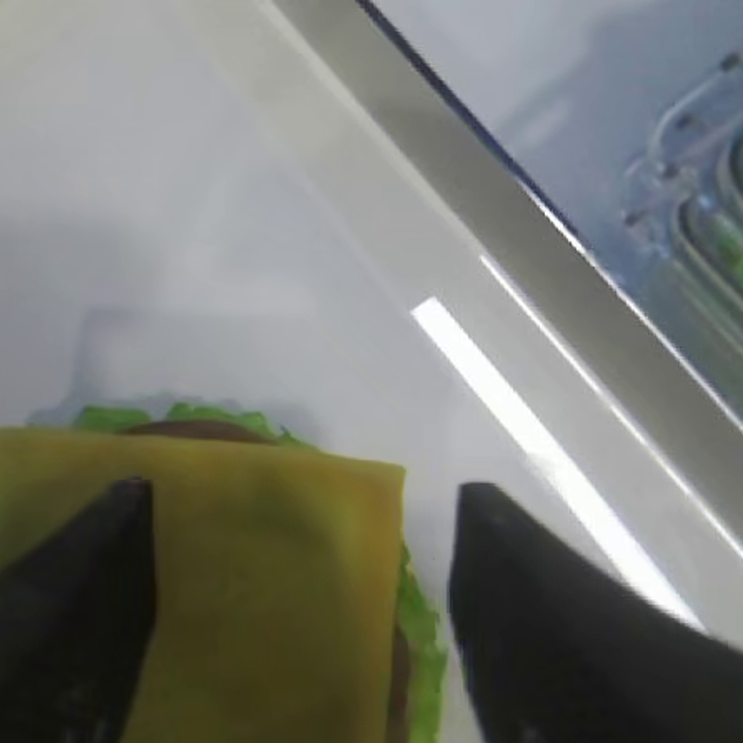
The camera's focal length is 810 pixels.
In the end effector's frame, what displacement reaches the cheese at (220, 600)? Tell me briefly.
Go 0.014 m to the left, 0.019 m down and 0.011 m forward.
